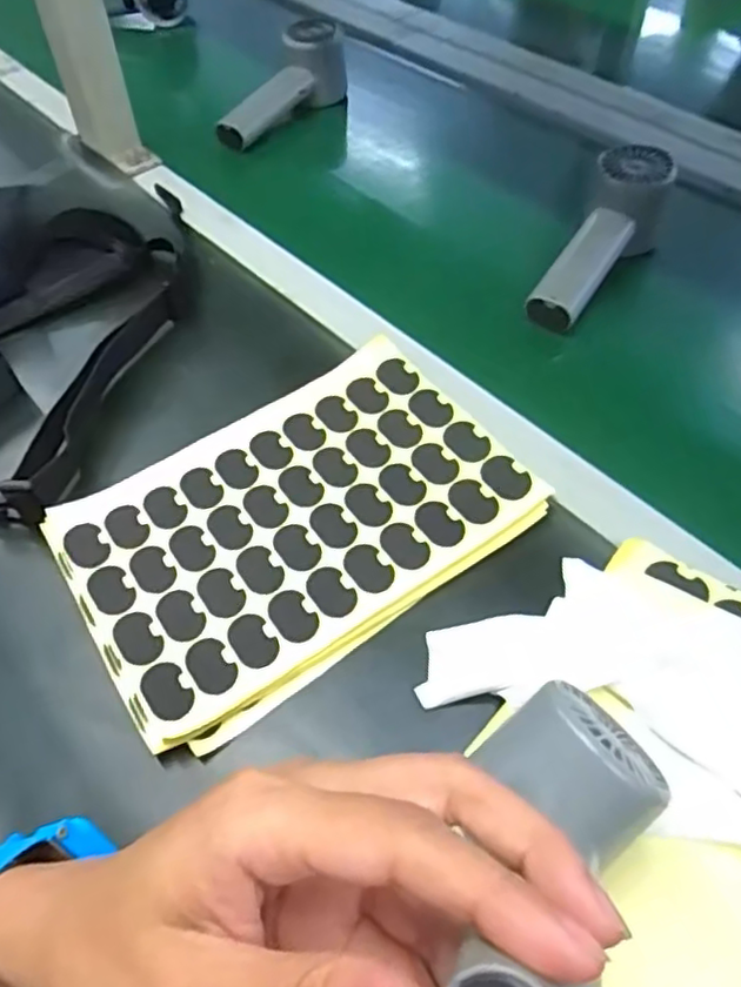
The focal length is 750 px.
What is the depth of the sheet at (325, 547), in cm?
39.0
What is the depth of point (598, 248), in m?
0.474
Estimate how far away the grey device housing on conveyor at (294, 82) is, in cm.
67.8
